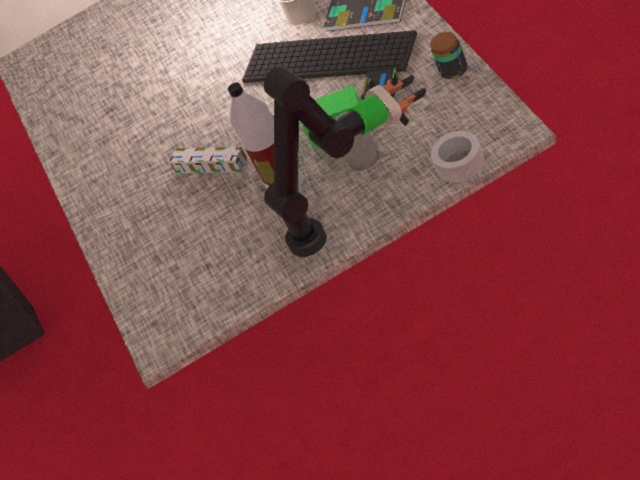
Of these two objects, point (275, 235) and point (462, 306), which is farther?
point (462, 306)

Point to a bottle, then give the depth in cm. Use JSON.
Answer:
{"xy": [255, 131], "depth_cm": 310.3}

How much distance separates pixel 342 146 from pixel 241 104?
10.53 inches

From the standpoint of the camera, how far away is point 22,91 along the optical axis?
3874 mm

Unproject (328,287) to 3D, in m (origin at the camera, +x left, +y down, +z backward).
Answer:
(-0.023, 0.129, -3.901)

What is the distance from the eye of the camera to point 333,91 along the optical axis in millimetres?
3430

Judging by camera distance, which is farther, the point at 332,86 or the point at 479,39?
the point at 479,39

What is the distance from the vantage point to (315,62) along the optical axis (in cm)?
349.7

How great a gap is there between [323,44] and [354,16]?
0.110m

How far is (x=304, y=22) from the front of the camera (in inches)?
143.31

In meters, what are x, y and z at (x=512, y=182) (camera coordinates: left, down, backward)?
(-0.526, -0.157, -3.917)

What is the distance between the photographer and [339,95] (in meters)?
3.294

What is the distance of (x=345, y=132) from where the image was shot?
293.4cm

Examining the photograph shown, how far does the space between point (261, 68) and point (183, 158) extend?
0.332 m

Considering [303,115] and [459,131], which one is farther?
[459,131]

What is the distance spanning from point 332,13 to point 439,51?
0.450 m

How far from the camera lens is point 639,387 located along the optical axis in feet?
11.015

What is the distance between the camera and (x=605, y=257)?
364.0cm
